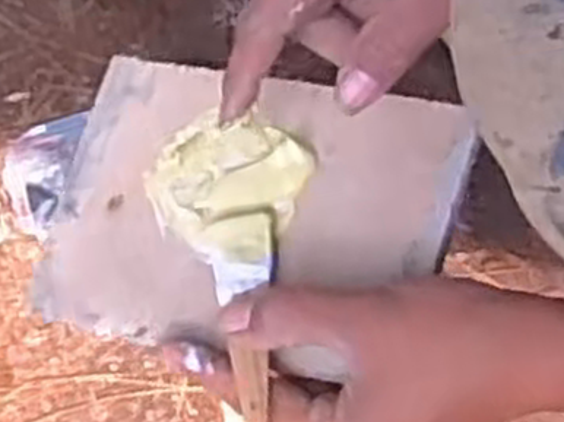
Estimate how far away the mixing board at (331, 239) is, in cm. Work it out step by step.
Edge pixels: (65, 180), (445, 253)
Real size: about 17.0 cm
Size in the image = sqrt((445 - 65)^2 + (253 - 180)^2) = 387 px
Focal length: about 1140 px
Distance = focal length * real size / size in the image = 1140 * 17.0 / 387 = 50.1 cm
